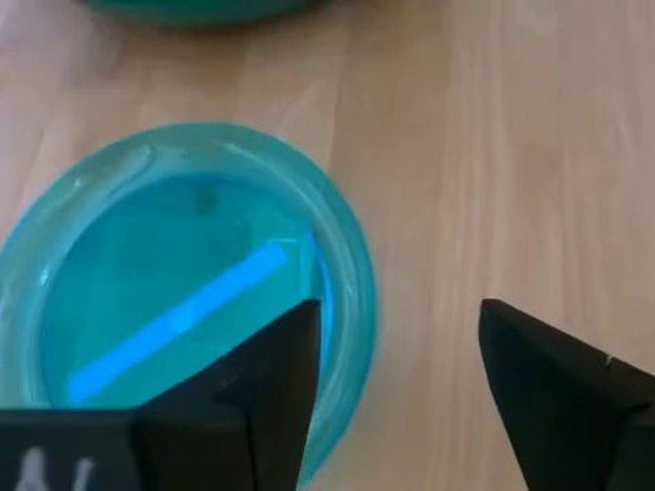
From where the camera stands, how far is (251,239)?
0.576ft

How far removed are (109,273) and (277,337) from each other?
12.6cm

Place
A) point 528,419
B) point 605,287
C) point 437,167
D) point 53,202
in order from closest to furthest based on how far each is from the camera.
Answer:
point 528,419
point 605,287
point 437,167
point 53,202

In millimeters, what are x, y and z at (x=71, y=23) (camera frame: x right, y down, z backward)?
(-129, -112, -233)

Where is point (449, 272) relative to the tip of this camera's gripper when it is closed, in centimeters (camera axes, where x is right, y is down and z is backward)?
(2.6, -1.1, -5.0)

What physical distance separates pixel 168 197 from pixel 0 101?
0.111 m

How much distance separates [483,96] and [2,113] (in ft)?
0.736

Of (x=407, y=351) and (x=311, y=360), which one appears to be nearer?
(x=311, y=360)

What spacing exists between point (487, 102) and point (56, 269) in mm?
187

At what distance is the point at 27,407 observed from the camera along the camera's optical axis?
0.171 meters

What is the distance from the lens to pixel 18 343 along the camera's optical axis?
179 millimetres

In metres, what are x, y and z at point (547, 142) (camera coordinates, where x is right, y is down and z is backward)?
(0.086, -0.040, -0.166)

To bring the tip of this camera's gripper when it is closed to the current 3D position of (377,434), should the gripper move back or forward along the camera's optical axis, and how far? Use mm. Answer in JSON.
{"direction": "forward", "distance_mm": 38}

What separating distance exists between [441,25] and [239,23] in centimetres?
9.4

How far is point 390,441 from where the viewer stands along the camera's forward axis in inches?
5.69

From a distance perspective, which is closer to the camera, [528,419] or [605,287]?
[528,419]

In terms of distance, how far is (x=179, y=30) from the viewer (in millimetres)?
218

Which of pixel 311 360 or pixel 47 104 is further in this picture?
pixel 47 104

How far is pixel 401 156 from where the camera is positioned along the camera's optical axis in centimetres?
17.6

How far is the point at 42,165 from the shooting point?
8.18 inches

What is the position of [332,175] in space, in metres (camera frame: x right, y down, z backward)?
(0.002, -0.028, -0.179)

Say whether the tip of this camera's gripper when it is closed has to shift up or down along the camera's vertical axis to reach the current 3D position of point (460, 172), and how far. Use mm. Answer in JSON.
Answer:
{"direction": "up", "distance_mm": 49}

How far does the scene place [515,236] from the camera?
0.157 meters

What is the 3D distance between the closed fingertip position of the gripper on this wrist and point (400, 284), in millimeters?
53

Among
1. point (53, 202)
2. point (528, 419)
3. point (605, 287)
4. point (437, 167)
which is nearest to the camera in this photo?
point (528, 419)

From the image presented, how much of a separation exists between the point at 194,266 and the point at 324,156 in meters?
0.068

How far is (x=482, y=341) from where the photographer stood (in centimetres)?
10.2
